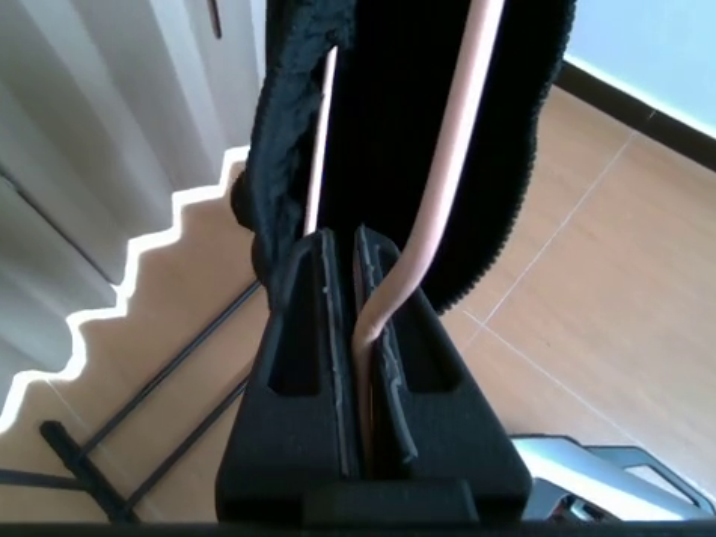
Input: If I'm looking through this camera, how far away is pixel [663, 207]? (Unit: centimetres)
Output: 138.8 cm
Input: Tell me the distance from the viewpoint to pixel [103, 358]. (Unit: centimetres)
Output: 113.8 cm
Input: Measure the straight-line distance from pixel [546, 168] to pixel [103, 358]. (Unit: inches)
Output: 50.7 in
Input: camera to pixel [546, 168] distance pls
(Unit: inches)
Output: 56.3 in
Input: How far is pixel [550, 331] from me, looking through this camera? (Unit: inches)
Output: 48.3 in
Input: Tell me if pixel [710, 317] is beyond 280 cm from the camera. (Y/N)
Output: N
